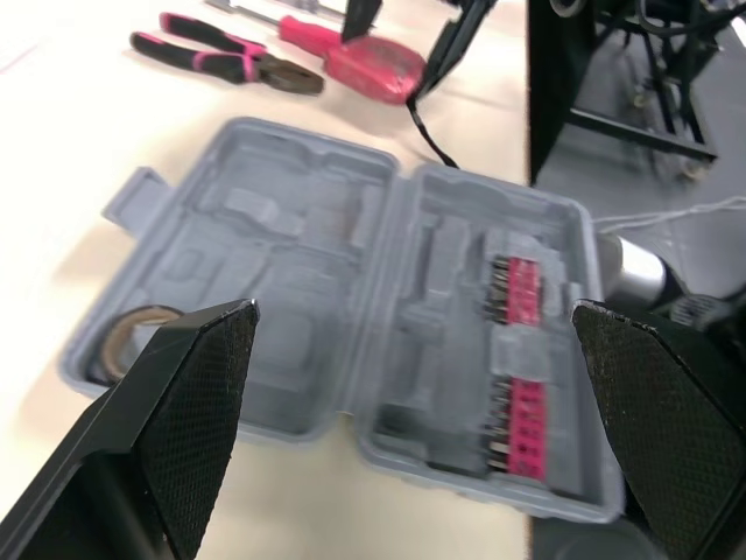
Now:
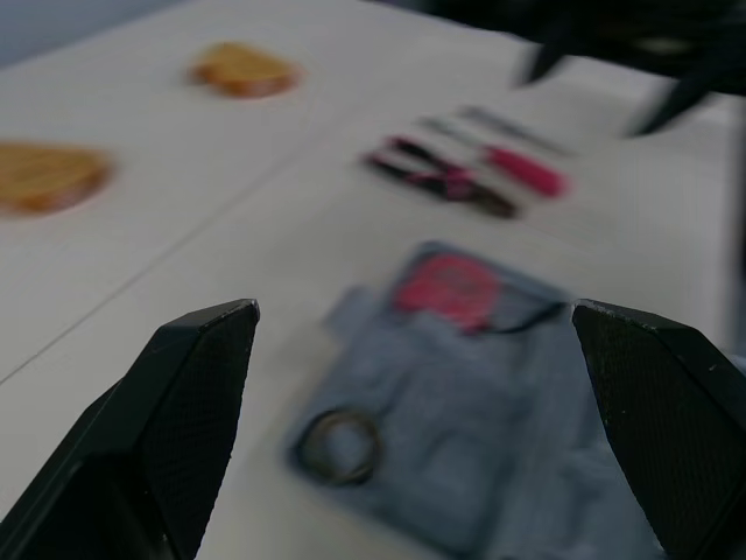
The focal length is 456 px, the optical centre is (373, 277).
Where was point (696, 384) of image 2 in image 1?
on the gripper
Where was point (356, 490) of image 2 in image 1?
hidden
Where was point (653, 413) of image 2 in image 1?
on the gripper
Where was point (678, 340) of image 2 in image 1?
on the gripper
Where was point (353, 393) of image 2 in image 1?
[158, 289]
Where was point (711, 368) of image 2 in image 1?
on the gripper
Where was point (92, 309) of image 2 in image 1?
out of view
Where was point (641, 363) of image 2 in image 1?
on the gripper
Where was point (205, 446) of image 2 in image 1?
on the gripper
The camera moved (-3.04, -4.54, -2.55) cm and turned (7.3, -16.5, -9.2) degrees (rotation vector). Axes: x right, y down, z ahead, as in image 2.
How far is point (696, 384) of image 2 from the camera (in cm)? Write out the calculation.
Match in image 1: it moves with the camera, so can't triangulate
Estimated depth ≈ 6.3 cm
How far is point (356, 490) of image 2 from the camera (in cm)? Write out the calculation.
Match in image 1: hidden, so can't triangulate
Estimated depth ≈ 23.5 cm
